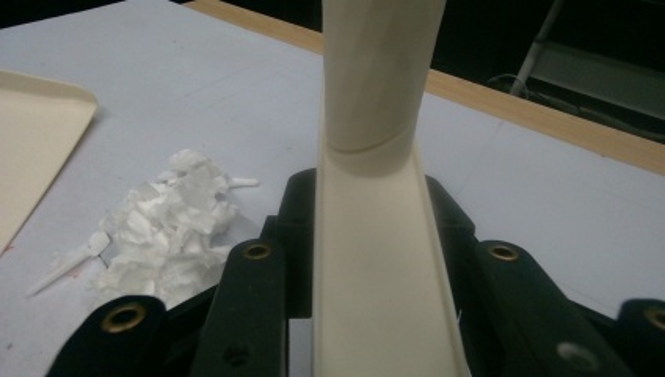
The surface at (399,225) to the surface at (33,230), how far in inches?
roughly 8.4 in

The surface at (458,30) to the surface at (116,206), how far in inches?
roughly 67.5 in

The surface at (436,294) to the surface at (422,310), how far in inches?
roughly 0.2 in

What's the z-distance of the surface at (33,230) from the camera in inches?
roughly 7.5 in

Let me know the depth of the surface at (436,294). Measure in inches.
roughly 2.7 in

